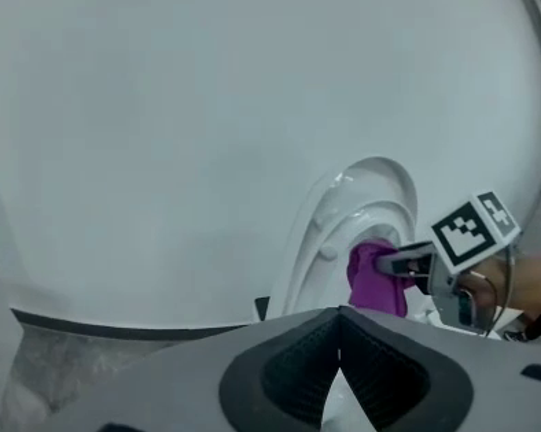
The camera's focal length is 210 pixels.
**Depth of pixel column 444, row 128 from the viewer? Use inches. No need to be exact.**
29 in

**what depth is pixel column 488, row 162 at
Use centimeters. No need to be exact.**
93 cm

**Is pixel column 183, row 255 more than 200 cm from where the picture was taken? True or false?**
false

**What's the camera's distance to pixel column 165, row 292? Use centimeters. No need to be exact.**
83 cm

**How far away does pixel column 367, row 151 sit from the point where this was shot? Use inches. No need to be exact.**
29 in

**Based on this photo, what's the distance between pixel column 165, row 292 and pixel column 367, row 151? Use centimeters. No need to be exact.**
98 cm

